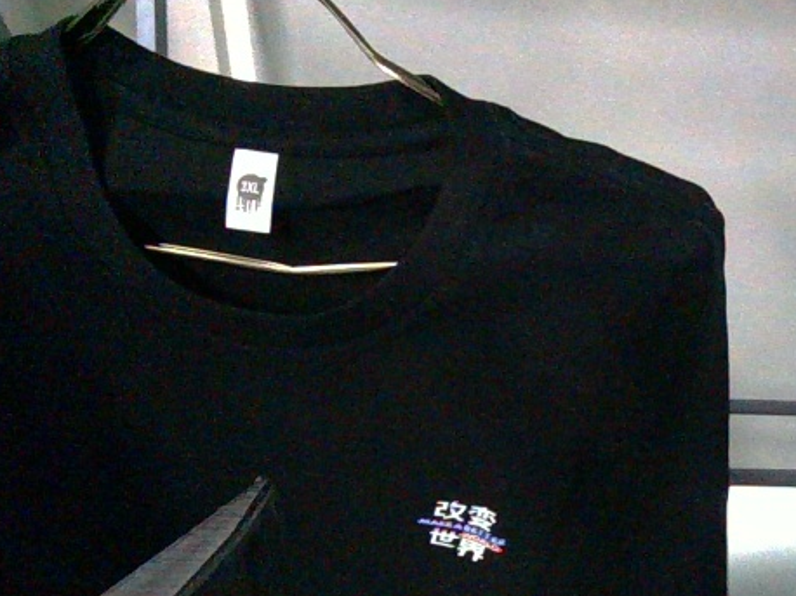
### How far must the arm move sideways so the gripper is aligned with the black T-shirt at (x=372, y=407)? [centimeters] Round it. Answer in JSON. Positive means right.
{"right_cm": -6}

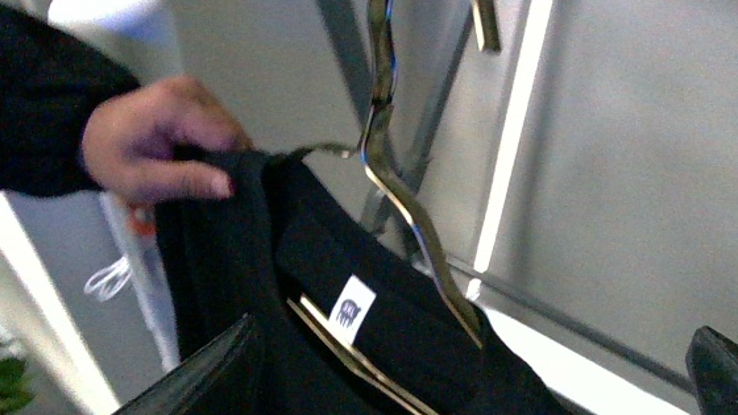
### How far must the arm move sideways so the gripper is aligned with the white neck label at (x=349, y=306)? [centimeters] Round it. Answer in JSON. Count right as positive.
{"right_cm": -5}

